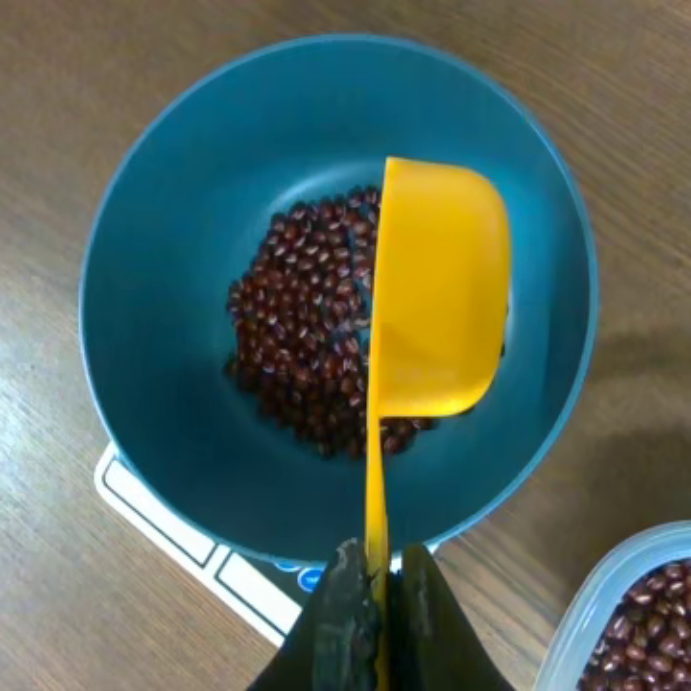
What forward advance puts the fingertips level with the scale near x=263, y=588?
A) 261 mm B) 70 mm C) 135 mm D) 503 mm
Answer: C)
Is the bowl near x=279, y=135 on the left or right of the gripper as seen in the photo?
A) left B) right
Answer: A)
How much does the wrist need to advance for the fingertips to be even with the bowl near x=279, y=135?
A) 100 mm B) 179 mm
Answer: B)
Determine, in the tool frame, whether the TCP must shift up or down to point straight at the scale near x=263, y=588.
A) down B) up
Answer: A)
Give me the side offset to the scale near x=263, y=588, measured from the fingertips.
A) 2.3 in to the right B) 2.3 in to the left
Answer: B)
